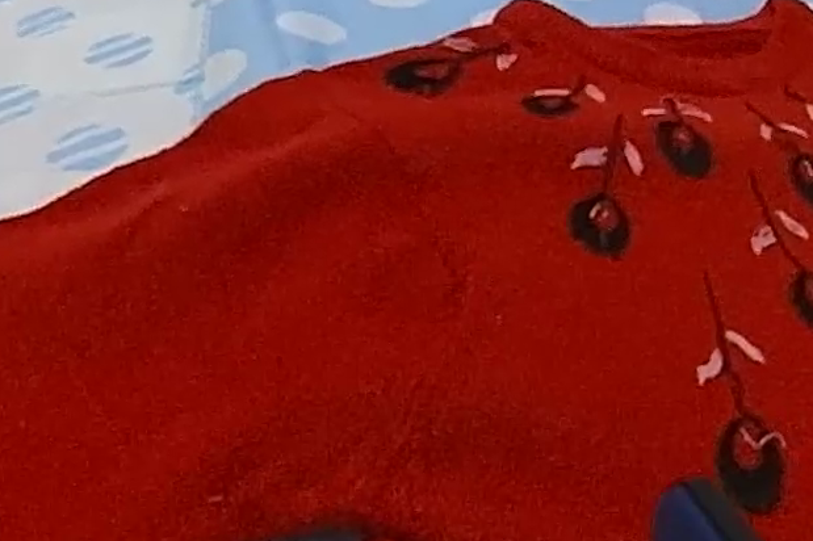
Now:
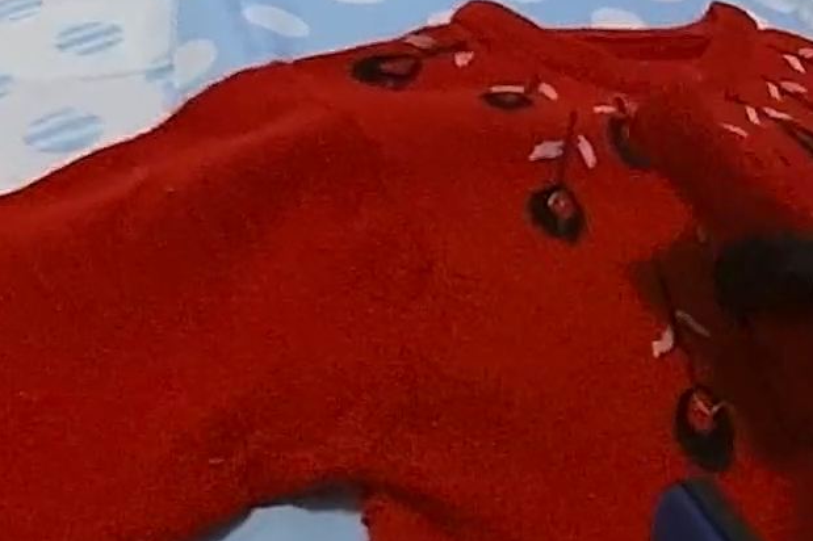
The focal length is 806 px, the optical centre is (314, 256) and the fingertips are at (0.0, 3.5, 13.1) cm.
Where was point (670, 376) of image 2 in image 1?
[715, 404]
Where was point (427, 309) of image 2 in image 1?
[451, 333]
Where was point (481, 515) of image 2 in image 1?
out of view
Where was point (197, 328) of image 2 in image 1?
[207, 355]
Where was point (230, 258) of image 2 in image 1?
[246, 279]
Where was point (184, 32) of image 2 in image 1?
[215, 42]
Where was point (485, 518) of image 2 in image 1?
out of view
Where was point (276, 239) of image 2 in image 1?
[295, 259]
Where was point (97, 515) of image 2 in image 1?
out of view
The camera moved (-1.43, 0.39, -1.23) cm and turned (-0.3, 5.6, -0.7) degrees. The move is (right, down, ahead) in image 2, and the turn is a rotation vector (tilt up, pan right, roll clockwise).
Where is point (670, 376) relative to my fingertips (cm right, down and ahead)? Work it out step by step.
Match in image 1: (715, 404)
Lens distortion: too large to triangulate
Depth by eye ≈ 17.9 cm
Right of the camera ≈ 8.6 cm
Down from the camera ≈ 2.9 cm
Offset = (right, down, depth) - fingertips = (8.6, 2.9, 17.9) - (0.0, 3.5, 13.1) = (8.6, -0.6, 4.8) cm
Is that point where the fingertips would close? no
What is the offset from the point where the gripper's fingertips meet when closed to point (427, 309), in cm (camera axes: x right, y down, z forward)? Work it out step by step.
Match in image 1: (451, 333)
Lens distortion: small
Without the rotation = (451, 333) rotated by (0.3, -5.6, 0.7) degrees = (370, 329)
Shift in x = 370 - 427 = -57 px
Pixels from centre = 370 - 314 = 56 px
Depth = (focal length × move right - pixels from centre × move ahead) / shift = (806 × (-1.43) - 56 × (-1.23)) / (-57) = (-1152.58 - (-68.88)) / (-57) = -1083.7 / (-57) = 19.0 cm
Right of the camera = (x - centre x) × depth / focal length = (427 - 314) × 19.0 / 806 = 2.7 cm
Down from the camera = (y - centre y) × depth / focal length = (309 - 256) × 19.0 / 806 = 1.2 cm
Offset = (right, down, depth) - fingertips = (2.7, 1.2, 19.0) - (0.0, 3.5, 13.1) = (2.7, -2.3, 5.9) cm
Is that point where the fingertips would close? no
